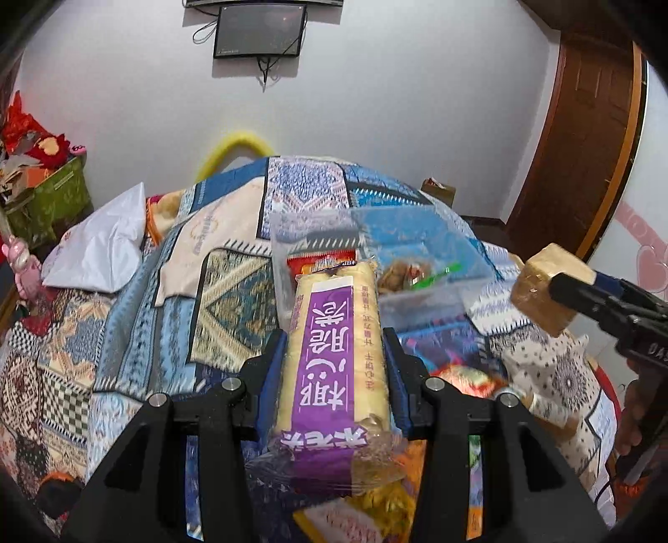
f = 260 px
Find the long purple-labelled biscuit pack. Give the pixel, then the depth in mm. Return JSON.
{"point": [331, 334], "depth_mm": 104}

